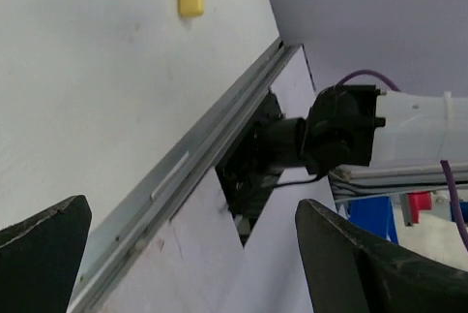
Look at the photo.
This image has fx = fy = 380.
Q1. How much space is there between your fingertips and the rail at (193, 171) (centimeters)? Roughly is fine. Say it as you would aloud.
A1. twenty-four centimetres

